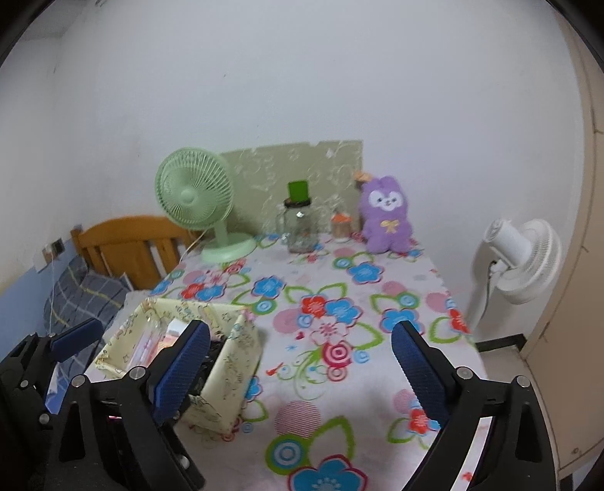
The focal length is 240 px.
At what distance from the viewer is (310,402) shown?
10.22 inches

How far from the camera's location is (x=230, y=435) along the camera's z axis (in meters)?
0.215

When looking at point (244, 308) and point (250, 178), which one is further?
point (250, 178)

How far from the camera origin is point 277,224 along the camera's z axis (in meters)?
0.764

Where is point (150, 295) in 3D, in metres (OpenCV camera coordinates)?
(-0.390, 0.123, 0.510)

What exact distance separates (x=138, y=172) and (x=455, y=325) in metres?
1.073

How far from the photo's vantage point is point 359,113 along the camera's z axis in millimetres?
579

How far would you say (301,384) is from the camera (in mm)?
286

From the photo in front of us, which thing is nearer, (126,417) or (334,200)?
(126,417)

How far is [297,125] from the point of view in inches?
24.40

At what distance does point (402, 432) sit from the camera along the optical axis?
0.650 ft

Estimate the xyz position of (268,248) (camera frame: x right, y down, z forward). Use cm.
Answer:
(-9.7, 0.7, 68.7)

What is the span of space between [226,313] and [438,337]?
1.100ft

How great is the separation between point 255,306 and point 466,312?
0.892 meters

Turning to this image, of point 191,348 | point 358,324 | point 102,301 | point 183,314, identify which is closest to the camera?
point 191,348

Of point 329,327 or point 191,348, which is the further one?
point 329,327

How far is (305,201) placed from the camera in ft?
1.914

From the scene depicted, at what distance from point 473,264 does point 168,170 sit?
1.020 meters

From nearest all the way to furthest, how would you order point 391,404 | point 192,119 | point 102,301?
point 391,404
point 192,119
point 102,301

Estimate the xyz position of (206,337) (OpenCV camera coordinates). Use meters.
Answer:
(-0.045, 0.043, 0.100)

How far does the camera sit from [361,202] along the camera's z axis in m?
0.628

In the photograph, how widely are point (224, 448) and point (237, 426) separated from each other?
37 mm

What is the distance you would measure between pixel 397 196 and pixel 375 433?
55.4cm
